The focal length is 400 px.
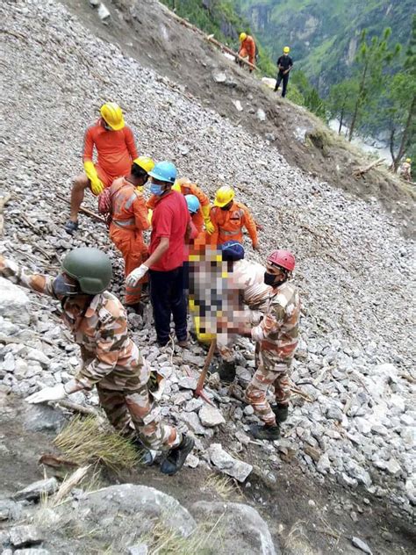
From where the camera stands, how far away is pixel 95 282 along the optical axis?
242 cm

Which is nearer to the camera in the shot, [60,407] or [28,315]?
[60,407]

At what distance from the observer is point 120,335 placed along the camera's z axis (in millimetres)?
2670

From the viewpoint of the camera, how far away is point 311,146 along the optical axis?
1369 centimetres

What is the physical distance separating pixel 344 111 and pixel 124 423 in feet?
136

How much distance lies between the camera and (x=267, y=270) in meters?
3.62

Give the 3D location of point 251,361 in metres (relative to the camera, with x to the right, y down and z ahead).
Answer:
(0.56, 1.07, 5.13)

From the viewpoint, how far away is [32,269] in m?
4.54

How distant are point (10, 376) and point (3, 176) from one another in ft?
11.7

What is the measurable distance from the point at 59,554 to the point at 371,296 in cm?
864

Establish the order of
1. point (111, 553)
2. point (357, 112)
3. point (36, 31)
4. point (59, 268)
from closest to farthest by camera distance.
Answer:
point (111, 553) < point (59, 268) < point (36, 31) < point (357, 112)

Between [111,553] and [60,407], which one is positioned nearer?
[111,553]

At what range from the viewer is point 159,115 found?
1074 cm

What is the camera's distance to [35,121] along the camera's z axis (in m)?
7.53

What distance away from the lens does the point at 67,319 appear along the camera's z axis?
2709 mm

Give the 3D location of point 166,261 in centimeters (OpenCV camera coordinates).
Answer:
(-44, -17, 419)

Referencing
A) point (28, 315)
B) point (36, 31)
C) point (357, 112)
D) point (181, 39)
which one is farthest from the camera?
point (357, 112)

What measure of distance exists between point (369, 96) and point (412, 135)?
4196mm

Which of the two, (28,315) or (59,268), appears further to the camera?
(59,268)

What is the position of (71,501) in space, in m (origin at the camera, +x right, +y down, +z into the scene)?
(-0.79, 1.30, 2.32)

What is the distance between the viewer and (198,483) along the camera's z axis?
3.32 meters

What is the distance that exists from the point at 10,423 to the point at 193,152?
344 inches

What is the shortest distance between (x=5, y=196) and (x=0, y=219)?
0.55 meters
